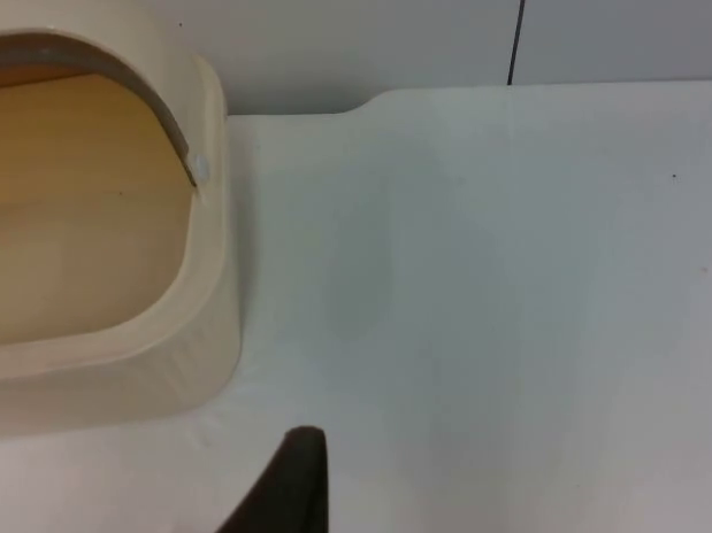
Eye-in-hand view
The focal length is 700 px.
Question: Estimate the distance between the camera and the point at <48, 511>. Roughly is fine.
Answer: 49 cm

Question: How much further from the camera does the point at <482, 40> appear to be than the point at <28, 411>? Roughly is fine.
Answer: 18 cm

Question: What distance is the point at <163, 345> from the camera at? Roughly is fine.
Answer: 39 cm

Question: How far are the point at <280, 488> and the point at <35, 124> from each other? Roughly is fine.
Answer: 53 cm

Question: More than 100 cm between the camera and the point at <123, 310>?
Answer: no

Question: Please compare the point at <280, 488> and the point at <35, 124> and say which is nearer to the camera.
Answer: the point at <280, 488>

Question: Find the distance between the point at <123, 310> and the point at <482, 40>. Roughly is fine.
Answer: 39 cm

